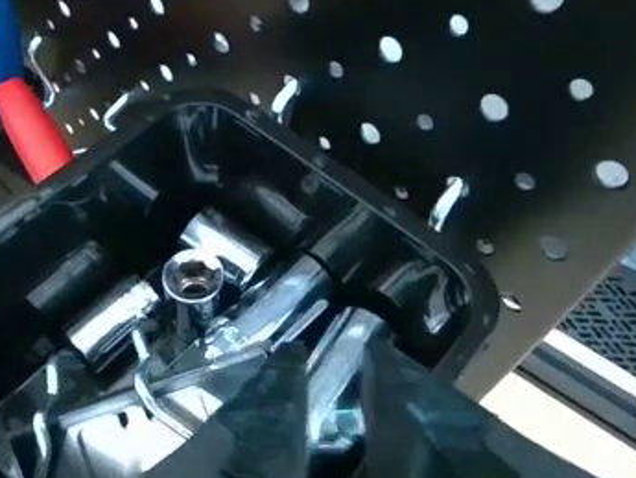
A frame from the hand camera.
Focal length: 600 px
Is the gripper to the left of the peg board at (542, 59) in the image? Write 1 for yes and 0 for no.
1
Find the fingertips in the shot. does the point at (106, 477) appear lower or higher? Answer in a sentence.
The point at (106, 477) is lower in the shot.
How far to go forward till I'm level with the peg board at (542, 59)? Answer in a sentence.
The approach-axis offset between the TCP and the peg board at (542, 59) is 1.5 cm.
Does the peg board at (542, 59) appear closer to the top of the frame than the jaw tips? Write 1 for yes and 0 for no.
1.
